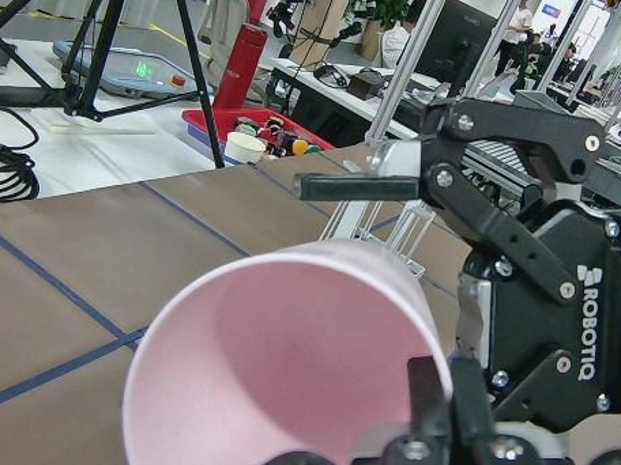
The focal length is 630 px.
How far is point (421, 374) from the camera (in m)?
0.147
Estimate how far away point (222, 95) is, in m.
1.454
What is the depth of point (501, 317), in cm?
20.9
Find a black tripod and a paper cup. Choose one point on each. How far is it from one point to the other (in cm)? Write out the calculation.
Black tripod: pixel (76, 95), depth ≈ 113.7 cm
Paper cup: pixel (279, 356), depth ≈ 21.3 cm
Offset in the image plane ≈ 58.3 cm
Depth offset = 113.7 − 21.3 = 92.4 cm
Straight-line distance = √(offset in the image plane² + depth offset²) = √(58.3² + 92.4²) = 109.3 cm
